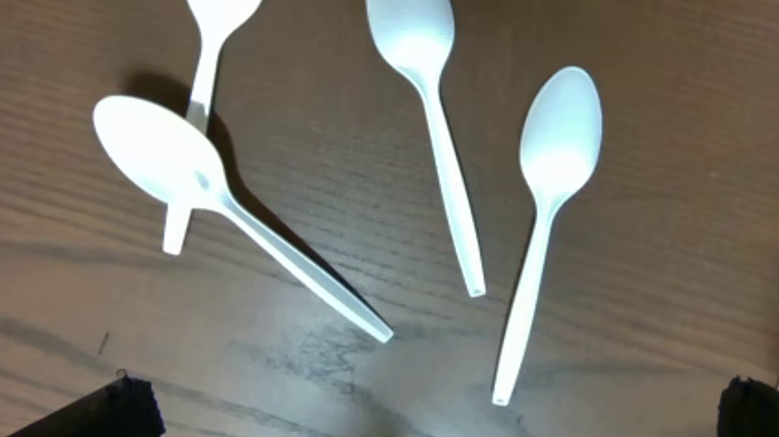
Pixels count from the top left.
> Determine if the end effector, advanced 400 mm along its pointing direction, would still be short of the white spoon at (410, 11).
no
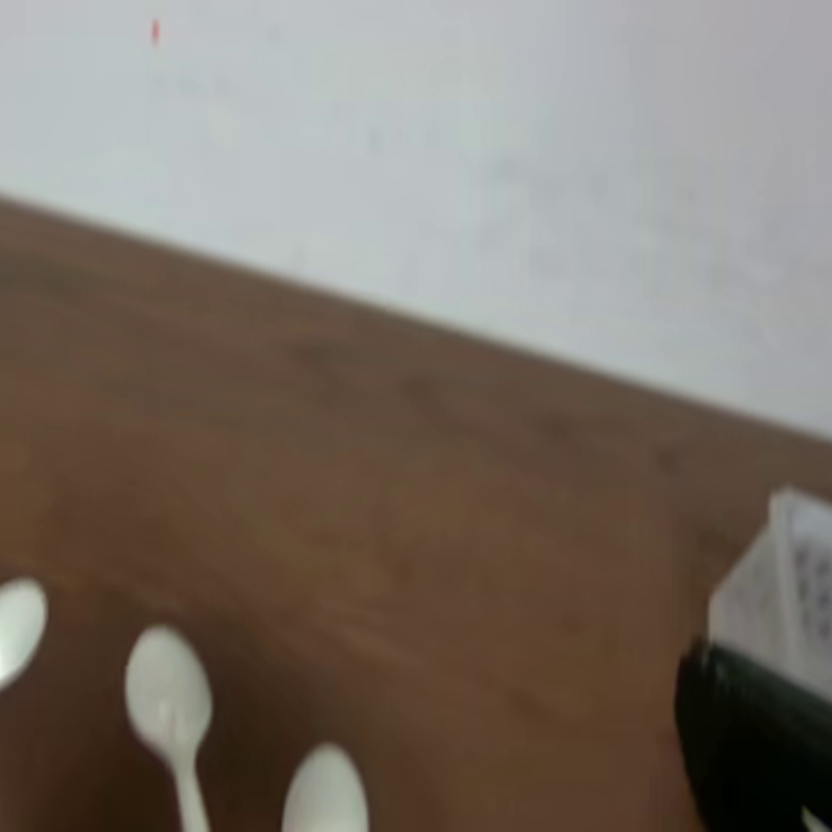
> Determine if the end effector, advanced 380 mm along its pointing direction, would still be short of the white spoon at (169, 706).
no
